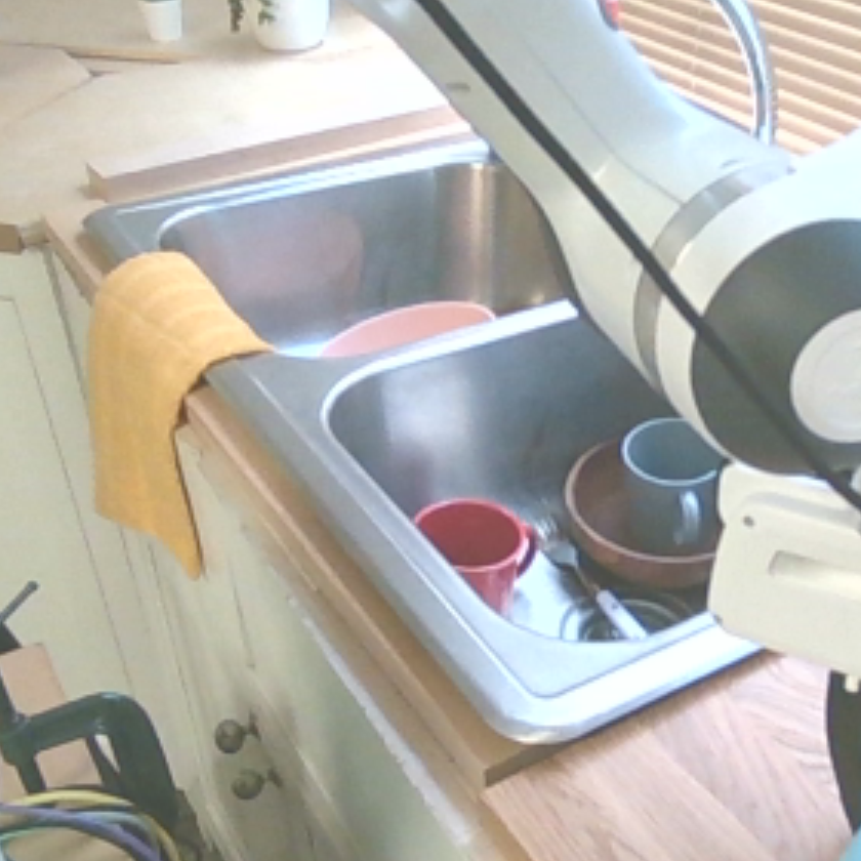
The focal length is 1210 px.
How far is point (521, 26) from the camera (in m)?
0.40
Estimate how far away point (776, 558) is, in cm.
51.8
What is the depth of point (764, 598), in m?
0.53
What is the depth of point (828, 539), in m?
0.50
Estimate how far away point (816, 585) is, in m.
0.51
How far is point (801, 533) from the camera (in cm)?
50.3
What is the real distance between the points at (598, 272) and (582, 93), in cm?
6.2
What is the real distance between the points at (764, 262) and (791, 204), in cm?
2.3
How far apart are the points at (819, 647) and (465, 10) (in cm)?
29.2
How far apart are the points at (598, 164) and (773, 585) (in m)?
0.19
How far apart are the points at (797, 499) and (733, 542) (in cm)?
3.7
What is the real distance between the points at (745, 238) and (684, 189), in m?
0.05
